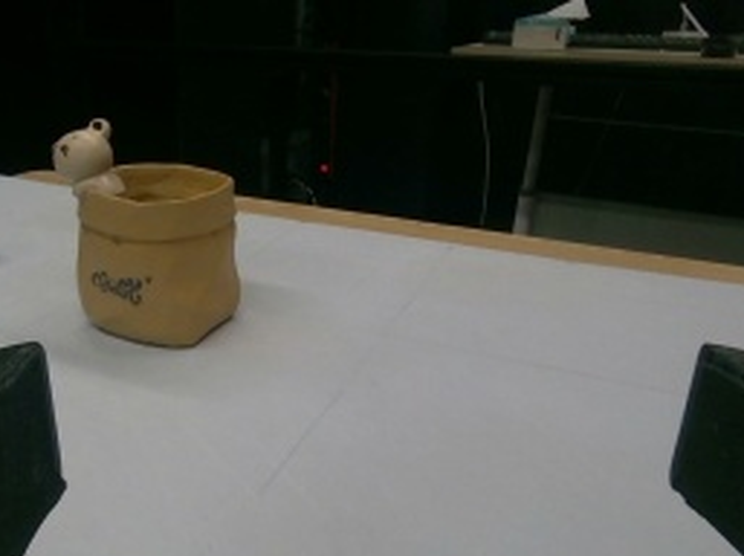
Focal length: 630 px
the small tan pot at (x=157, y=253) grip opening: 0.076 m
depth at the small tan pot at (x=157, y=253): 0.293 m
